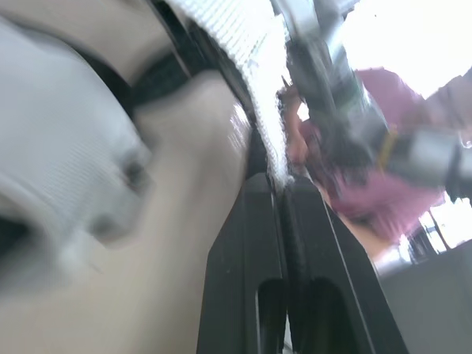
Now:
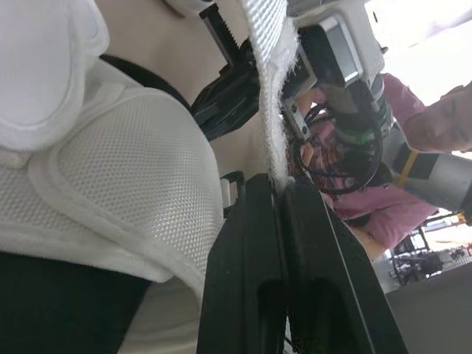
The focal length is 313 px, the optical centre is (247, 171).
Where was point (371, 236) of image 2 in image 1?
[375, 234]
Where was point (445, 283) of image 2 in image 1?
[429, 268]
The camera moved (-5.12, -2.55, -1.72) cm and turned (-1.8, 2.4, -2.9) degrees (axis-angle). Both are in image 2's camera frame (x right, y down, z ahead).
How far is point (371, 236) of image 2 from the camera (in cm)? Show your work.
In image 1: (375, 234)
Lens distortion: small
Corrected for the turn = (375, 234) rotated by (1.8, -2.4, 2.9) degrees = (356, 229)
Disparity in x = 356 - 371 = -15 px
Pixels from centre = 356 - 247 = 109 px
Depth = (focal length * move right - pixels from centre * move ahead) / disparity = (313 * (-5.12) - 109 * (-1.72)) / (-15) = (-1602.56 - (-187.48)) / (-15) = -1415.08 / (-15) = 94.3 cm
